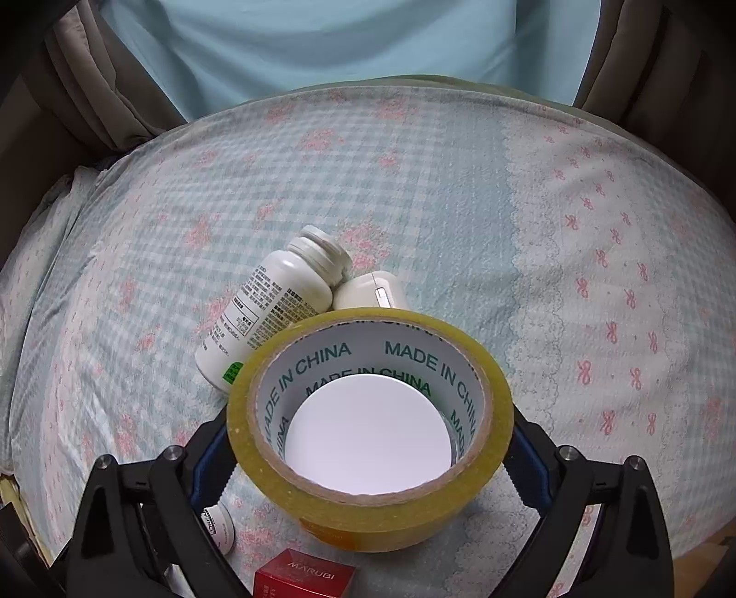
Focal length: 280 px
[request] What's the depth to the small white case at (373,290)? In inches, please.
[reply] about 6.4 inches
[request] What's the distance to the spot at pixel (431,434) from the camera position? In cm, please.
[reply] about 9.6 centimetres
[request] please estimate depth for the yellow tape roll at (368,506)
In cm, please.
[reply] about 6.1 centimetres
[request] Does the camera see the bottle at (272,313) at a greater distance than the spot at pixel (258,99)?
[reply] no
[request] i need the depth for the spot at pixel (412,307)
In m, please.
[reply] about 0.172 metres
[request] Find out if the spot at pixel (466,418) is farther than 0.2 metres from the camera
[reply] no
